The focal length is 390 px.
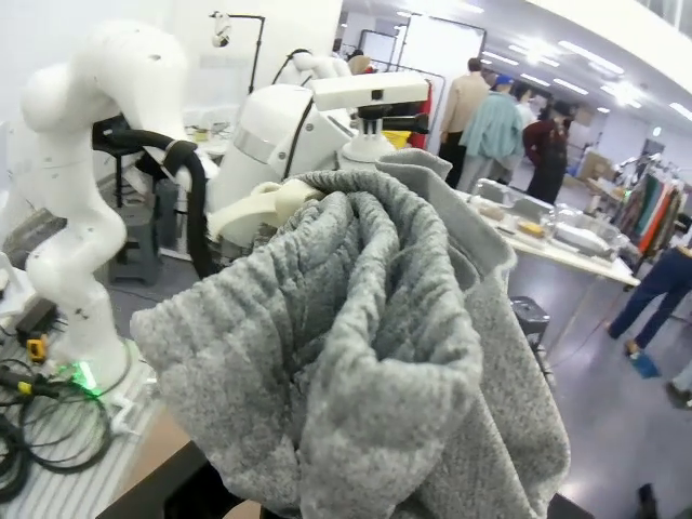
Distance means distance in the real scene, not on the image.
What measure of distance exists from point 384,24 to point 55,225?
6.353 meters

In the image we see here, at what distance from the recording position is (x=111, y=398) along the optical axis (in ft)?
2.462

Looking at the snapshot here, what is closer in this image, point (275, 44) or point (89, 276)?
point (89, 276)

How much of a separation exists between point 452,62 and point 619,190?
2992mm

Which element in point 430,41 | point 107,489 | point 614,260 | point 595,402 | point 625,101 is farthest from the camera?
point 625,101

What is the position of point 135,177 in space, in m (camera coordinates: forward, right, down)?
(2.662, -1.623, -0.696)

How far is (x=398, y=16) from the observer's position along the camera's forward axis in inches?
227.96

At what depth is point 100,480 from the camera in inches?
23.26

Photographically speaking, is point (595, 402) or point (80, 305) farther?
point (595, 402)

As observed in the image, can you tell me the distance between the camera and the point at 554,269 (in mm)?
3590

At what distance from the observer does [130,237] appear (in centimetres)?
203.9

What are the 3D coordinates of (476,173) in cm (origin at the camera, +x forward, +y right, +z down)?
(344.4, 119.9, -88.2)

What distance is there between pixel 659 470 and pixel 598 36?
156.95 inches

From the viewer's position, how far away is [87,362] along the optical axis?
2.354ft

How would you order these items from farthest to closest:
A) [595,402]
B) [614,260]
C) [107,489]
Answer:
[595,402] > [614,260] > [107,489]

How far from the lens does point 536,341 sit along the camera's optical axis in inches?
83.76

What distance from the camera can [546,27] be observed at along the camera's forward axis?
11.479ft

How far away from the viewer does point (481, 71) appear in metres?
3.664

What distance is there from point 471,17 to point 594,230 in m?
4.078

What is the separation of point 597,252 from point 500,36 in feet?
14.965

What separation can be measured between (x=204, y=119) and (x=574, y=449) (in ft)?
9.076

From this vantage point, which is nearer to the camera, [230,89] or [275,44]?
[230,89]

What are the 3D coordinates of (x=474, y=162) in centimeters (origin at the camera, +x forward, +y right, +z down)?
(342.2, 117.6, -97.9)
